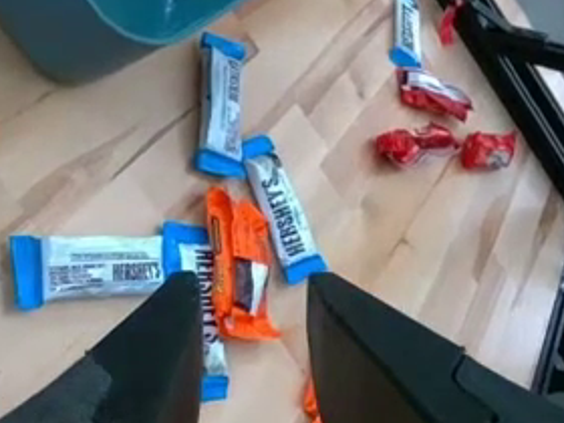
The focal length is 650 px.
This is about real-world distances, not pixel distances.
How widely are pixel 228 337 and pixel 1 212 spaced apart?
13.6 cm

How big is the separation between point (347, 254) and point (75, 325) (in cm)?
21.4

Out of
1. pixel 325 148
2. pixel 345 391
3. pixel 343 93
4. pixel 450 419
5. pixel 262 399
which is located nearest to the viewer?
pixel 450 419

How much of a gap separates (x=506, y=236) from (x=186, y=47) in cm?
36.9

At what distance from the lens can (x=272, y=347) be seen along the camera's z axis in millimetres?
390

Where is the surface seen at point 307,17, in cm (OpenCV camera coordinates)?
(1.8, -15.1, 50.7)

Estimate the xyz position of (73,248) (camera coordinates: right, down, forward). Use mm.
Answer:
(-98, 18, 298)

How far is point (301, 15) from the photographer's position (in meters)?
0.50

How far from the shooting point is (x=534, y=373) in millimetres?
596

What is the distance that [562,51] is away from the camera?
25.94 inches

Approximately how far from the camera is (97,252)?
0.31m

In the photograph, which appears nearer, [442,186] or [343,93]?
[343,93]

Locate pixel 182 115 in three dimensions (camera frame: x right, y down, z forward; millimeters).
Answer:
(-61, -58, 387)

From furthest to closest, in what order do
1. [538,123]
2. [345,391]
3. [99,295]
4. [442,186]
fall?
[538,123], [442,186], [99,295], [345,391]

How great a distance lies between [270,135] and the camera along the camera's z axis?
1.443ft

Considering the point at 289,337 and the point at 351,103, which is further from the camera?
the point at 351,103

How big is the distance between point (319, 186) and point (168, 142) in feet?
0.42

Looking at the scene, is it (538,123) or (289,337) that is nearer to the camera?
(289,337)

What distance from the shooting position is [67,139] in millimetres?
327

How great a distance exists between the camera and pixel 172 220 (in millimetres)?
362

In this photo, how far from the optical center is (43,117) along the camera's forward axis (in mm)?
320

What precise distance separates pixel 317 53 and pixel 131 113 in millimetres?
191

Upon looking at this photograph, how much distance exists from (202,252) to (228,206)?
0.108 feet
